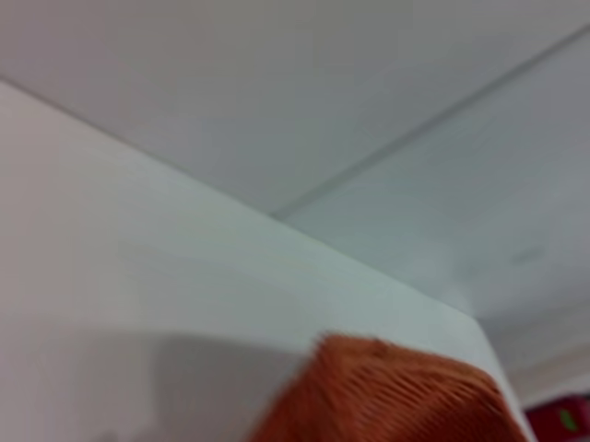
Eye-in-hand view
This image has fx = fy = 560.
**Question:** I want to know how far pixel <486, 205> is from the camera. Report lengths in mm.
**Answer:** Its depth is about 547 millimeters.

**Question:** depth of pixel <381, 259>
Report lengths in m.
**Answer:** 0.610 meters or so.

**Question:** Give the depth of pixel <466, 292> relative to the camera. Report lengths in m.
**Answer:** Close to 0.750 meters.

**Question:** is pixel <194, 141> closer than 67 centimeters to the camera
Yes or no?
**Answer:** yes

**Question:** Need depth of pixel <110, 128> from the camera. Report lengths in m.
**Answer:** Roughly 0.352 meters from the viewpoint.

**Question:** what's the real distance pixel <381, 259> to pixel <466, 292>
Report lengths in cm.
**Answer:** About 20.2 centimeters.

